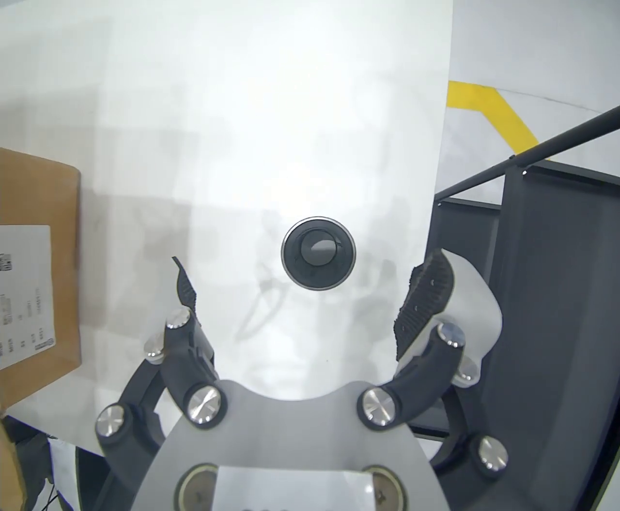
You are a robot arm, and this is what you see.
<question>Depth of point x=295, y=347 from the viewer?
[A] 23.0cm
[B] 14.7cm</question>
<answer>[A] 23.0cm</answer>
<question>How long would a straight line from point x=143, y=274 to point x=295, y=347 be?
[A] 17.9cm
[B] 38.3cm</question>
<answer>[A] 17.9cm</answer>
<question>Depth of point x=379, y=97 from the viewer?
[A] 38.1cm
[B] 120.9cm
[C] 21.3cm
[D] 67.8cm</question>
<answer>[C] 21.3cm</answer>
